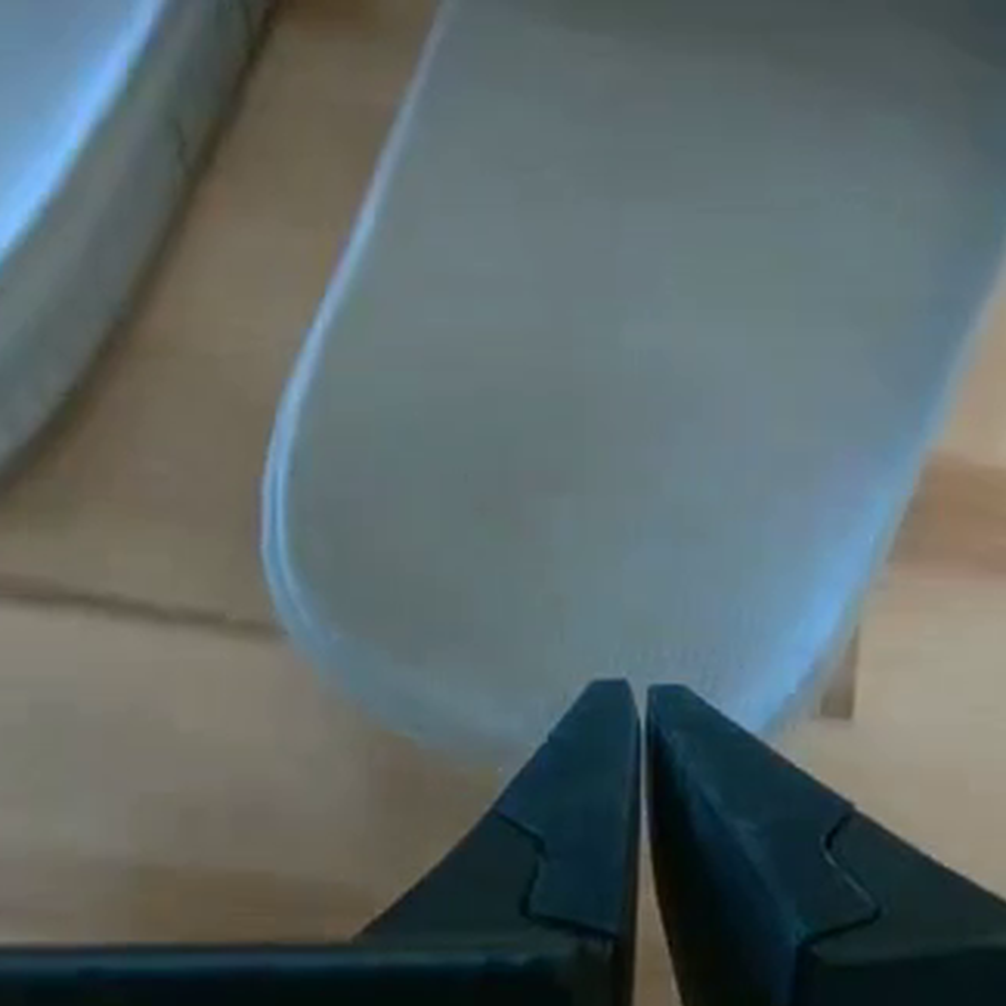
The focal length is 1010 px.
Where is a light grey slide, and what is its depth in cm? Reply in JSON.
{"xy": [617, 397], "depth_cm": 13.6}
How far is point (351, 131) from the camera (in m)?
0.16
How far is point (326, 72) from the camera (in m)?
0.16
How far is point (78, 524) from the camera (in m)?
0.15
